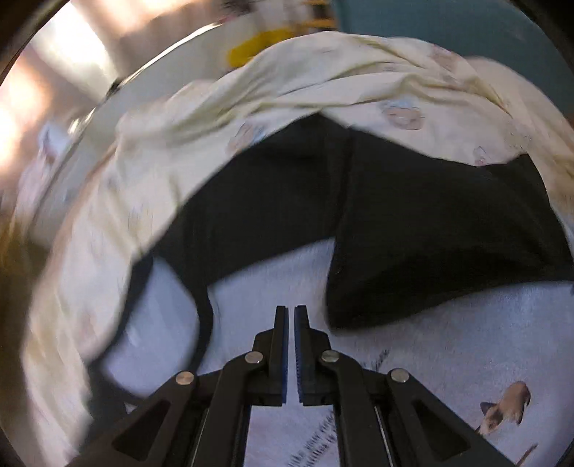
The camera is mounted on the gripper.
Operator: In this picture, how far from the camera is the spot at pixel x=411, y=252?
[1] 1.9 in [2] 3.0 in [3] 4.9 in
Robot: 3
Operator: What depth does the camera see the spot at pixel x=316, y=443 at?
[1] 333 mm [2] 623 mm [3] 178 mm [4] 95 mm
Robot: 4
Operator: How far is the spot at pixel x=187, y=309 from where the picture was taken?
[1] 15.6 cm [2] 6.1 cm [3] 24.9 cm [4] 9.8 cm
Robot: 1
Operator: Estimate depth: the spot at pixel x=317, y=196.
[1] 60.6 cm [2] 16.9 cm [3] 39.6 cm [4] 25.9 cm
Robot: 2
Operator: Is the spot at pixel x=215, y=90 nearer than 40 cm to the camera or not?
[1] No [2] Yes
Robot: 2
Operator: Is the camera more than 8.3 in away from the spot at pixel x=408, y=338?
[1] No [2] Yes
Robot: 1
